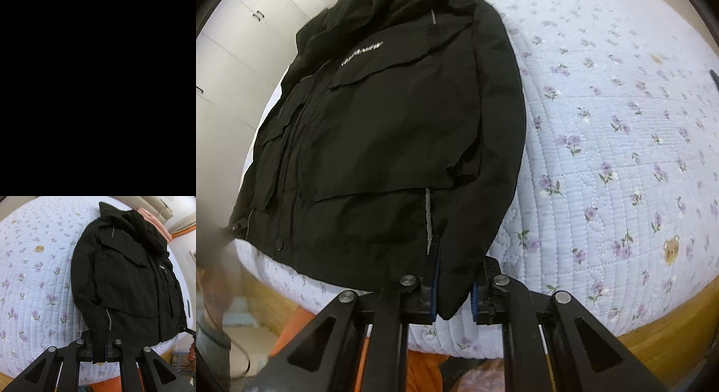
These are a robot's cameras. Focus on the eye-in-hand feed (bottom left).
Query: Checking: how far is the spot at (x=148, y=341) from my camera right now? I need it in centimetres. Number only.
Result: 18.4
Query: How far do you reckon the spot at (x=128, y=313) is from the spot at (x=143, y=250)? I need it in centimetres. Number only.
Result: 23.8
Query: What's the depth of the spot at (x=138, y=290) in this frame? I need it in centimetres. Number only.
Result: 18.3
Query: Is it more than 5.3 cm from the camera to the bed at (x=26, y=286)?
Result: Yes.
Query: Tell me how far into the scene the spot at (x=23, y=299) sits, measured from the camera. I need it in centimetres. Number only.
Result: 10.5
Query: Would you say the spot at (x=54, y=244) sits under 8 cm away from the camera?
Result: No.
